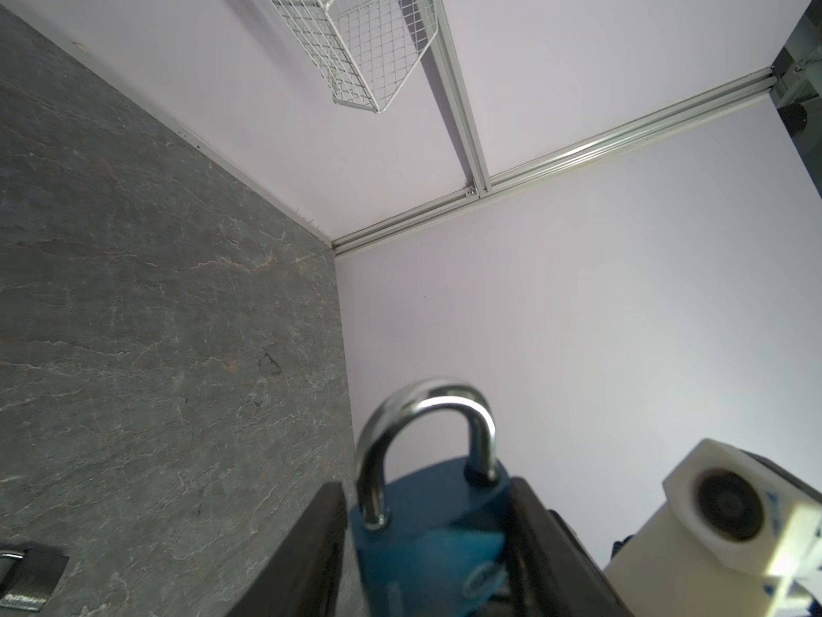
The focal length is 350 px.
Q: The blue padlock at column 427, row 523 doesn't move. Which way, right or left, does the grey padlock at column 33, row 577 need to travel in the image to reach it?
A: Right.
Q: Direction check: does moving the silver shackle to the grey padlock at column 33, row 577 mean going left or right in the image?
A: Left.
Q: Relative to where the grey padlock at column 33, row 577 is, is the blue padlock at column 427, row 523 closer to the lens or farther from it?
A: Closer.
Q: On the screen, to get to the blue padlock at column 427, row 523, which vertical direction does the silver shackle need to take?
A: Down.
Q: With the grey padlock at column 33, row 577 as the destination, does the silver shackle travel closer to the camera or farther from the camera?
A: Farther.
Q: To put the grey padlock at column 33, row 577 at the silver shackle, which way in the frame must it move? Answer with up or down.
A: Up.
